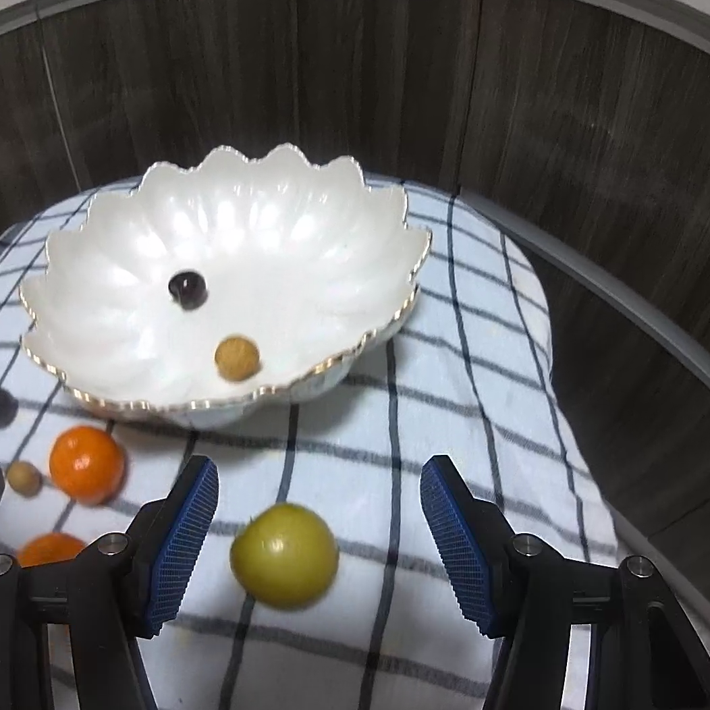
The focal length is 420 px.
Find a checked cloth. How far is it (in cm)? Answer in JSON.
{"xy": [482, 358], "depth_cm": 26.7}
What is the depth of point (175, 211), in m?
0.348
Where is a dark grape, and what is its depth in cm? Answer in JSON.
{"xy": [187, 289], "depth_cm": 28.6}
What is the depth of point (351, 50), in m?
0.538
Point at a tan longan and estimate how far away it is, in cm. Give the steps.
Position in the image: (235, 360)
Edges: (233, 336), (241, 381)
Apparent span = √((241 - 233)² + (381 - 336)²) = 46 px
Physical span ≈ 2.8 cm
Depth = focal length × physical span / apparent span = 420 × 2.8 / 46 = 25.6 cm
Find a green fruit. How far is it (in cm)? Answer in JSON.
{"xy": [285, 556], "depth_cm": 15.0}
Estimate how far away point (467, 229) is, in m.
0.368
